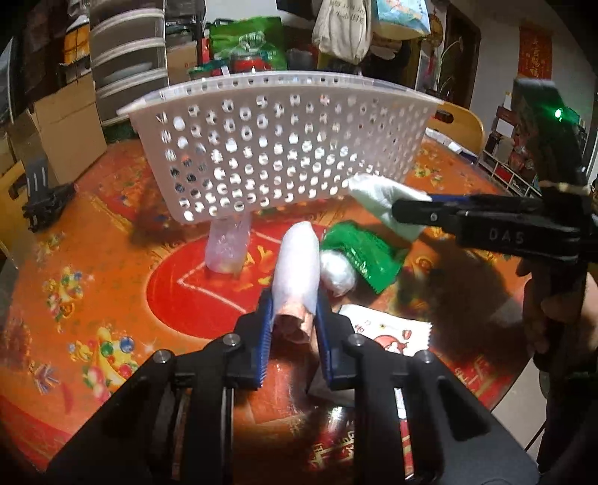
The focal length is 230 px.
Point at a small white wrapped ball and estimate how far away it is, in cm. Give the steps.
Location: (336, 272)
Edges: (321, 250), (349, 291)
Size in the image = √((349 − 321)² + (291 − 250)²) = 50 px
True size ≈ 3.4 cm
Distance from the camera = focal length × true size ÷ size in the image = 230 × 3.4 ÷ 50 = 15.6 cm
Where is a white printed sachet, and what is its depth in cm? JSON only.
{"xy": [388, 331], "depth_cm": 12.7}
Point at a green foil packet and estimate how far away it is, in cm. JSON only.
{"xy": [360, 257], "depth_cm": 15.8}
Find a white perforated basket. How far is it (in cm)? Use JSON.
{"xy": [283, 149], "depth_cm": 16.6}
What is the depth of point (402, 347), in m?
0.119
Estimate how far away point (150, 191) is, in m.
0.259
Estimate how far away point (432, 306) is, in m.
0.150
